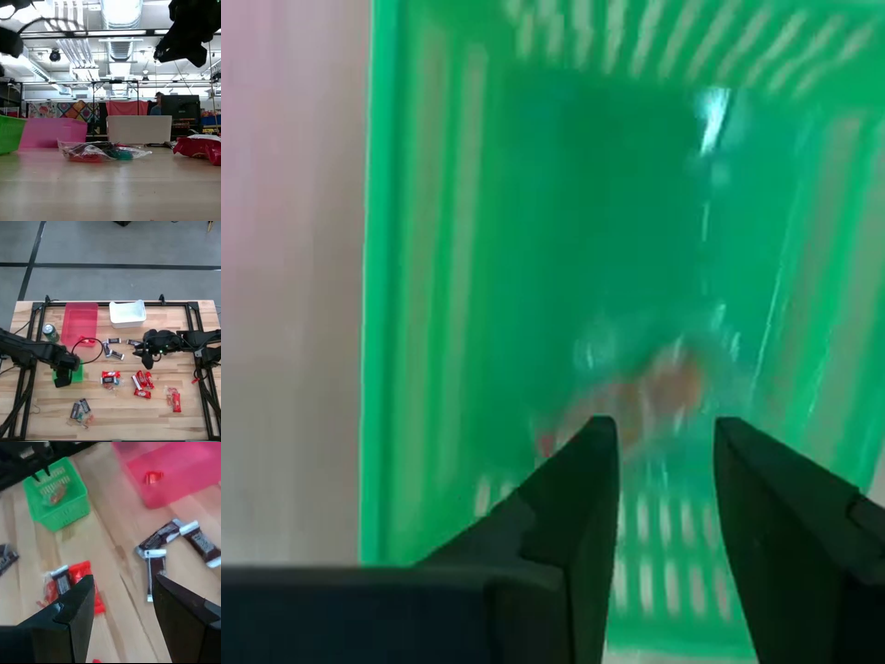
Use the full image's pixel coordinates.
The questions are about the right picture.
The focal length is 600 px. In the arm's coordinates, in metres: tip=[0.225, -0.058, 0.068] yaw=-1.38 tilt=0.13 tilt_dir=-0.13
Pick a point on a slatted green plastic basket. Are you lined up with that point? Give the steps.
Slatted green plastic basket: at (480, 222)
Where the gripper would land: (638, 348)
Error right in the image ≈ -0.045 m
Error up in the image ≈ 0.038 m
Image right, in the arm's axes = (cos(yaw), sin(yaw)) = (cos(-1.38), sin(-1.38)) = (0.190, -0.982)
Image up, in the arm's axes = (-sin(yaw), cos(yaw)) = (0.982, 0.190)
Move = error right × image right + error up × image up = -0.045 × (0.190, -0.982) + 0.038 × (0.982, 0.190) = (0.029, 0.051) m
Target = tip + move = (0.225, -0.058) + (0.029, 0.051) = (0.254, -0.007) m
Length of the move = √(0.029² + 0.051²) = 0.059 m
Lined up (within 0.02 m)? 0.059 ≥ 0.02, so no
